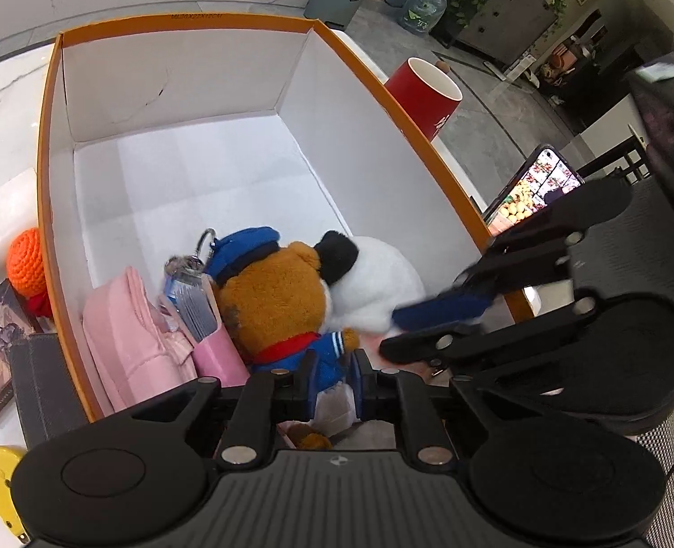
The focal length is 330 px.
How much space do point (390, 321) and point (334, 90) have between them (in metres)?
0.198

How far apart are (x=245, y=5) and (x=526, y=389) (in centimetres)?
177.9

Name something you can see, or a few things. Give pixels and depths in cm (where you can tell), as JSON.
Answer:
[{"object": "orange crochet ball", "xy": [26, 261]}, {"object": "pink pouch", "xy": [127, 337]}, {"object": "lit phone", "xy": [534, 189], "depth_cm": 23.8}, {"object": "grey box", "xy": [42, 382]}, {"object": "orange box", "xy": [46, 167]}, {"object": "pink card holder", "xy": [216, 351]}]

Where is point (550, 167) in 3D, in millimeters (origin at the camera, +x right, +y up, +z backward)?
(178, 89, -227)

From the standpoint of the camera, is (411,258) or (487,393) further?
(411,258)

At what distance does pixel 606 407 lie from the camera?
2.66 inches

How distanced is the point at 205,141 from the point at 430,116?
0.244 metres

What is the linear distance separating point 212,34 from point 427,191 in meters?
0.198

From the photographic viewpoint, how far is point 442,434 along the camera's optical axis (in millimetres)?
67

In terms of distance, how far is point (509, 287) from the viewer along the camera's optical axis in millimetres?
160

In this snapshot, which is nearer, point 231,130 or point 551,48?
point 231,130

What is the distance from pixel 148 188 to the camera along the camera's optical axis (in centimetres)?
21.2

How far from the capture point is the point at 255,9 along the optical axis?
3.895ft

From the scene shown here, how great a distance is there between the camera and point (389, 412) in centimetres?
9.7

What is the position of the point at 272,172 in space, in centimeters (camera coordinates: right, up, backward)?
(-5.4, 8.5, -26.8)

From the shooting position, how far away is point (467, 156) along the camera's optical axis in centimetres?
137.0

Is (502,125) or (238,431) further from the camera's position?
(502,125)

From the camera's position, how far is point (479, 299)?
0.159 m
